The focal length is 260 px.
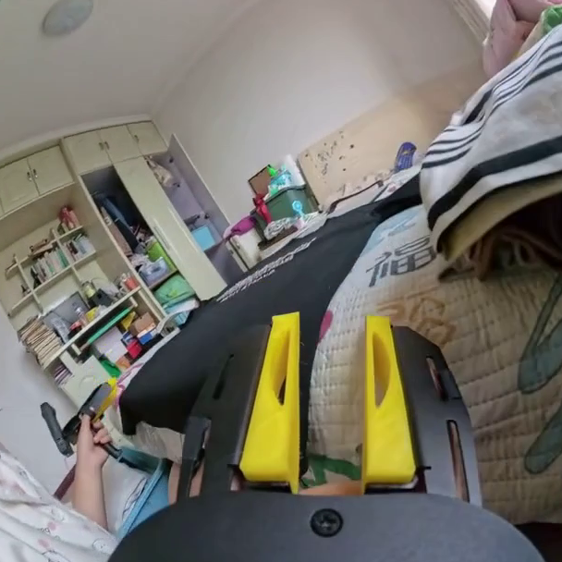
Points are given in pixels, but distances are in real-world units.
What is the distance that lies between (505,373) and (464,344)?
0.05 m

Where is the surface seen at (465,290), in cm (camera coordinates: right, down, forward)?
(19.8, 0.4, 23.6)

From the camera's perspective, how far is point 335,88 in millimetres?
3039

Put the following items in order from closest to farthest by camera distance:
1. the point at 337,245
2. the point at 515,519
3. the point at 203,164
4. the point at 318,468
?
1. the point at 515,519
2. the point at 318,468
3. the point at 337,245
4. the point at 203,164

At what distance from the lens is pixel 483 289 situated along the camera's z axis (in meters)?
0.22

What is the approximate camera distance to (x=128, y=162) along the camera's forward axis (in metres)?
4.07

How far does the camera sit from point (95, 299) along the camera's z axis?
361.1 cm

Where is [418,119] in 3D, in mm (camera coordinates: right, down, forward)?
(1589, -2106, 2675)

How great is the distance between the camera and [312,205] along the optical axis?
382.4 cm

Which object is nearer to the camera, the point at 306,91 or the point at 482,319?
the point at 482,319

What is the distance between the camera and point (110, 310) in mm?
3384

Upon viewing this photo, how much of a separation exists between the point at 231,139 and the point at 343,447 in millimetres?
4715

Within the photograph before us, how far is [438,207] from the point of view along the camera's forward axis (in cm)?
20.8

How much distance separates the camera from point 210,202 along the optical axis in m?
4.83

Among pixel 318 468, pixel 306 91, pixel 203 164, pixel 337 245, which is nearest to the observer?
pixel 318 468

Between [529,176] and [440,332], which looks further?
[440,332]

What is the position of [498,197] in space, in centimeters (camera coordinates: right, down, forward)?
(15.6, -7.0, 14.6)

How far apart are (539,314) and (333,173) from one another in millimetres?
3739

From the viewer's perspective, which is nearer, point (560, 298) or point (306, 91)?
point (560, 298)

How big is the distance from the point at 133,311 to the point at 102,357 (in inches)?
34.14

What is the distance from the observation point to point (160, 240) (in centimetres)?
416.4

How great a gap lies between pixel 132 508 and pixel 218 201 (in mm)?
4694

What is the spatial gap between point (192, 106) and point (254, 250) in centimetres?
292.6
